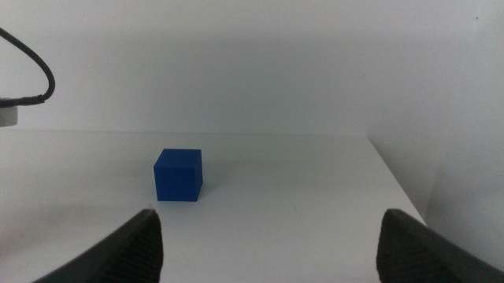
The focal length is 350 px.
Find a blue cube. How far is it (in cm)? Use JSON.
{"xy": [177, 174], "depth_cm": 43.8}
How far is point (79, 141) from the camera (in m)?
0.625
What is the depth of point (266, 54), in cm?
59.7
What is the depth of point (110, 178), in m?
0.513
